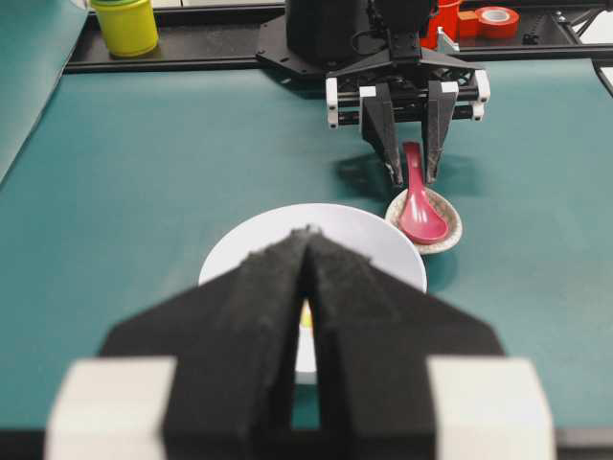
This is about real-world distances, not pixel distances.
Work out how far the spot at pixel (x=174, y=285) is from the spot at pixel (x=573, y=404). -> 0.299 meters.
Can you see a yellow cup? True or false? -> True.
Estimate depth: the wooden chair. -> I can't spot any wooden chair.
